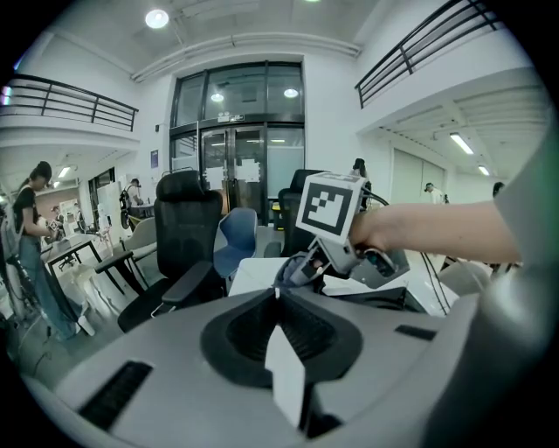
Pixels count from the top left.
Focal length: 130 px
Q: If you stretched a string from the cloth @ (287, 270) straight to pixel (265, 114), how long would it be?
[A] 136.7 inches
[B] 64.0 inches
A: A
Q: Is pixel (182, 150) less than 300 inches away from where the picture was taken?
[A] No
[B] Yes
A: B
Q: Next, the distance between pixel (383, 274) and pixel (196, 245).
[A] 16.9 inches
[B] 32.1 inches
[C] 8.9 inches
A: B
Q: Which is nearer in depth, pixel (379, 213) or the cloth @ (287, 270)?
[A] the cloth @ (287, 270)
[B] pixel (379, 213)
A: B
